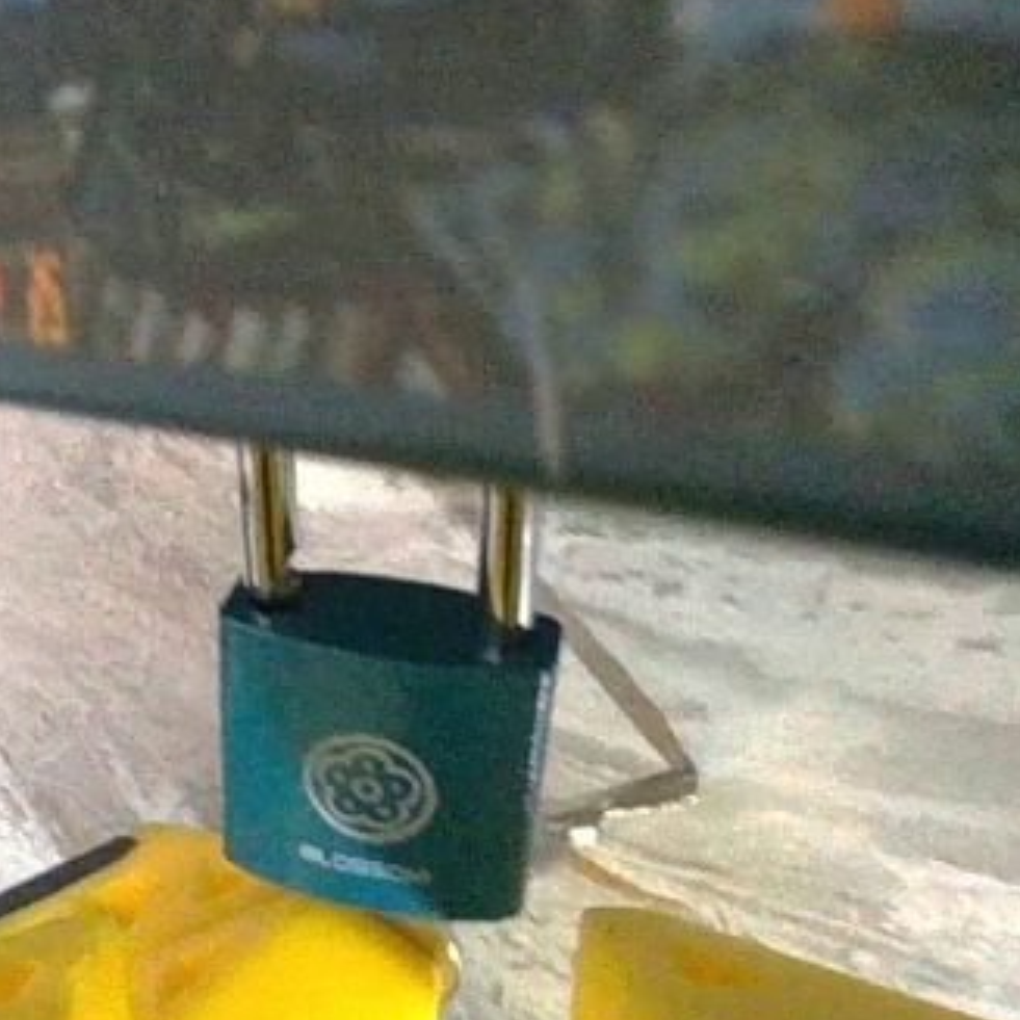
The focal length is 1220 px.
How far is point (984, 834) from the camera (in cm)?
9.9
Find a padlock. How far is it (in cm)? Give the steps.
Location: (385, 700)
Opposite edges: (221, 668), (546, 707)
Span in the image = sqrt((546 - 221)^2 + (707 - 668)^2) = 327 px
True span ≈ 2.6 cm
Distance from the camera = focal length * true span / span in the image = 1220 * 2.6 / 327 = 9.7 cm
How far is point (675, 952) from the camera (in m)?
0.082
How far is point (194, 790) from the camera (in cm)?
17.9
